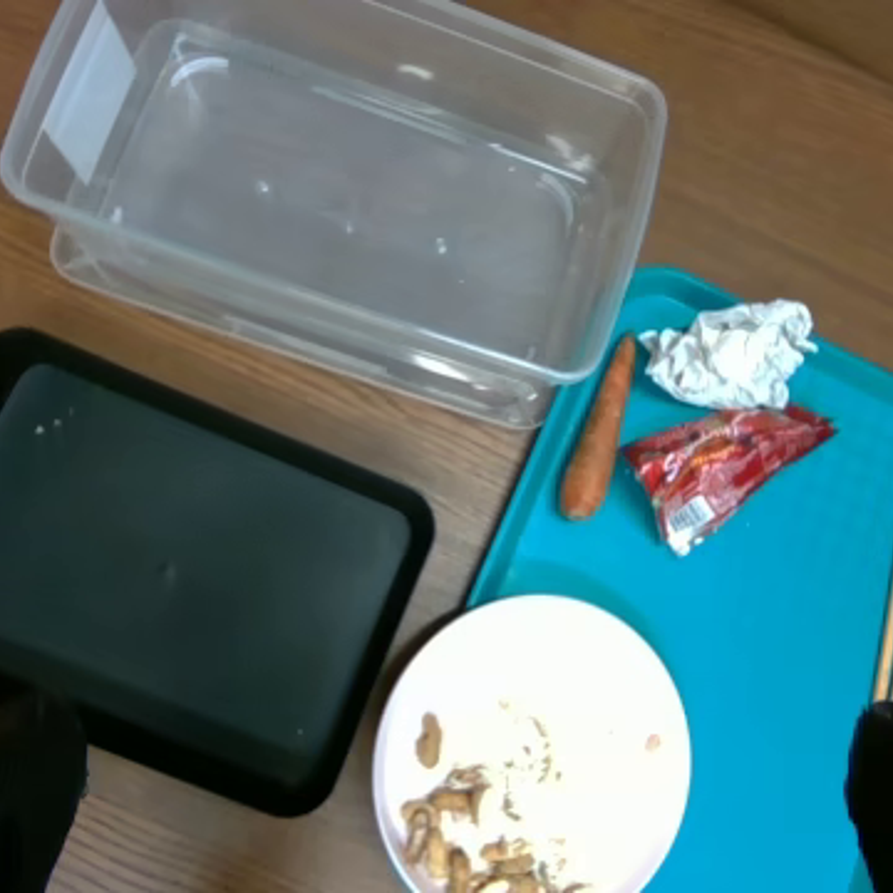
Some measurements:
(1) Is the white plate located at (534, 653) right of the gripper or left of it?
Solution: Right
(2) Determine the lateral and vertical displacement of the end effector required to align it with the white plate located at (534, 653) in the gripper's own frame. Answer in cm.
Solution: Right 3.8 cm, down 24.7 cm
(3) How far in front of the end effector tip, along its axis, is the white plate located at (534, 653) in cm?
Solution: 30.6 cm
